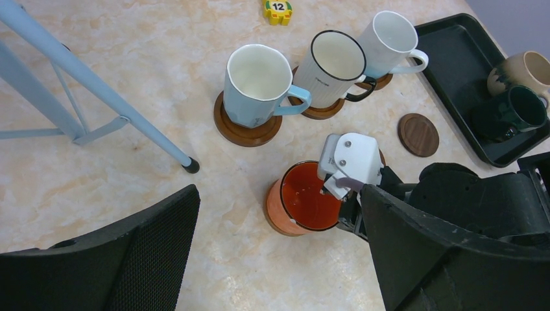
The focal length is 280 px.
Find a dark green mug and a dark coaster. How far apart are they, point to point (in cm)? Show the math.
Dark green mug: at (510, 115), depth ~ 50.7 cm
Dark coaster: at (417, 131), depth ~ 53.5 cm
Gap in the image plane ~ 16.1 cm
Depth gap = 53.5 - 50.7 = 2.8 cm
Distance = sqrt(gap in the image plane**2 + depth gap**2) = sqrt(16.1**2 + 2.8**2) = 16.3 cm
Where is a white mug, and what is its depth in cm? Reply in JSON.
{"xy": [258, 87], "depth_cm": 42.5}
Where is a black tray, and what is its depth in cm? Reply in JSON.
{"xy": [457, 45], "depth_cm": 66.1}
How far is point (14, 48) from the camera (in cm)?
39.6
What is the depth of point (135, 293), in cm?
8.2
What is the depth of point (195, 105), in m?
0.439
